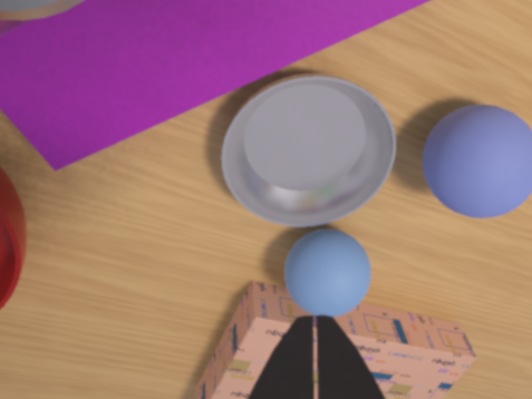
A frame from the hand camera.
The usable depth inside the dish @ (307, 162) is 2.0 cm.
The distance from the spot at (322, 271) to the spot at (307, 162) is 6.7 cm.
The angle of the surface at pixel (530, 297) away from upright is 90 deg.
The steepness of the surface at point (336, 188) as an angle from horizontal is 43 deg.
